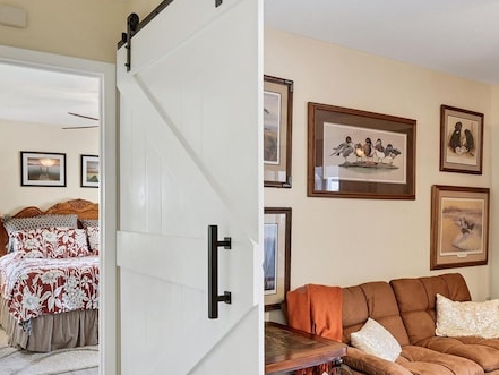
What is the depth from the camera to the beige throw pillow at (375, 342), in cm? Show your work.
Opposite edges: (350, 332), (396, 361)
Actual size across the line of sight ~ 33.1 cm
Size in the image = sqrt((396 - 350)**2 + (361 - 332)**2) = 54 px
Focal length ~ 490 px
Depth = focal length * actual size / size in the image = 490 * 33.1 / 54 = 300.4 cm
